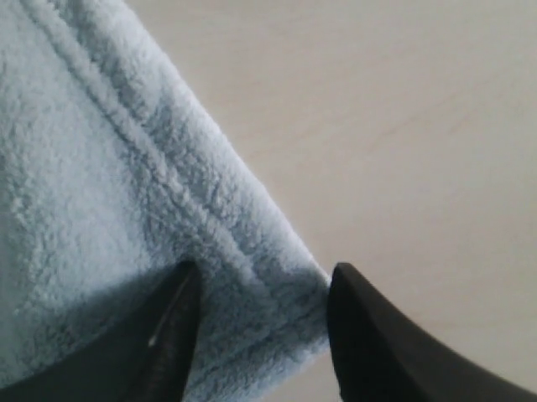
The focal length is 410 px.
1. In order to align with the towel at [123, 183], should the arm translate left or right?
left
